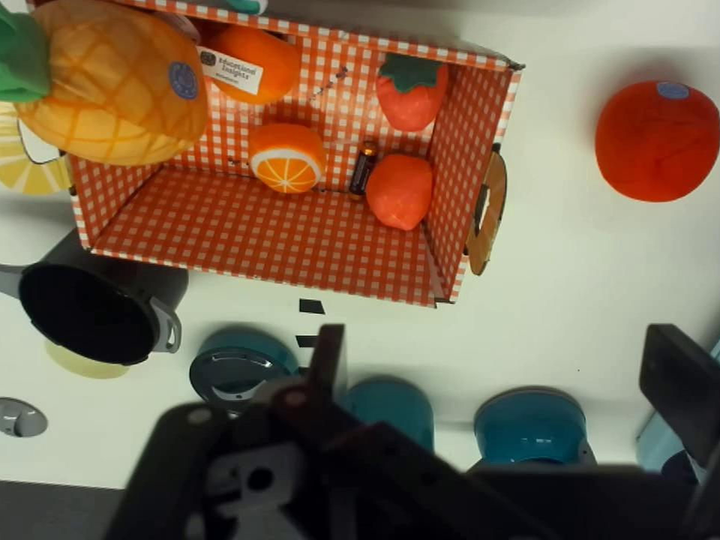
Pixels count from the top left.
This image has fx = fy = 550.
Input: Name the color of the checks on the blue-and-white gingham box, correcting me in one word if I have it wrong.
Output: Red
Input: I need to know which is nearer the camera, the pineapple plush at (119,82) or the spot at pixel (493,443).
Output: pineapple plush at (119,82)
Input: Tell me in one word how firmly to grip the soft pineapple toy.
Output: Gently
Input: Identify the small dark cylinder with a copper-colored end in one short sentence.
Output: It is a battery.
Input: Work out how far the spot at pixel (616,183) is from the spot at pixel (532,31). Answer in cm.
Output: 11.9
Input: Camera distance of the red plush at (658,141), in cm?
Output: 33.9
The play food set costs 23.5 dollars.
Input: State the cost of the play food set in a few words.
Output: 23.5 dollars
